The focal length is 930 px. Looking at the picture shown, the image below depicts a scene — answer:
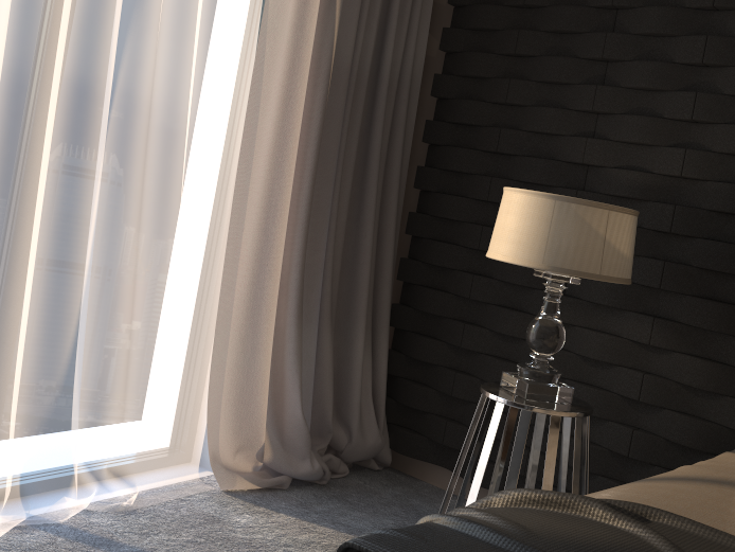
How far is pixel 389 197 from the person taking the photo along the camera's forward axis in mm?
3921

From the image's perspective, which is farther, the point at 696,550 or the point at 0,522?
the point at 0,522

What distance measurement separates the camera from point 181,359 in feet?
10.8

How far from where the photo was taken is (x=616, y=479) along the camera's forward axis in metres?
3.29

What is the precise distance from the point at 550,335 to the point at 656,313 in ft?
1.86

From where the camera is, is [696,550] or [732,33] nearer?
[696,550]

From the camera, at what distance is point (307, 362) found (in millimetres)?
3611

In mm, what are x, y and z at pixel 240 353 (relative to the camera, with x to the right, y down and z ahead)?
(-451, 275, 3429)

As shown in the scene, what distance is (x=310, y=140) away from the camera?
3.41 m

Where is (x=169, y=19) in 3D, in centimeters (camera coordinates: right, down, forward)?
(-61, -80, 293)

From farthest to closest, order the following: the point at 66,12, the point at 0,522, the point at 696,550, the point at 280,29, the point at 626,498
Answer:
the point at 280,29, the point at 0,522, the point at 66,12, the point at 626,498, the point at 696,550

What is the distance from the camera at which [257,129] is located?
3.28m

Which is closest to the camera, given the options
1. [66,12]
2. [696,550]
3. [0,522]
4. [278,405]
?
[696,550]

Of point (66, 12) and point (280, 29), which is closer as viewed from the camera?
point (66, 12)

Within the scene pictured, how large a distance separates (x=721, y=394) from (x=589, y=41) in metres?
1.38

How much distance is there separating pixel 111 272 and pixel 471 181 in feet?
4.97

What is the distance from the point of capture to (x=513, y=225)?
278 centimetres

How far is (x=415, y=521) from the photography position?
3433 millimetres

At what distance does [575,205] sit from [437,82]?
1.40 meters

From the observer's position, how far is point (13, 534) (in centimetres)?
280

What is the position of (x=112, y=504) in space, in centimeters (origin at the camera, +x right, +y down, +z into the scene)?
(-81, 72, 310)

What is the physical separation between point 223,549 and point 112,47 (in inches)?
59.9

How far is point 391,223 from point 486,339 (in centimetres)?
65
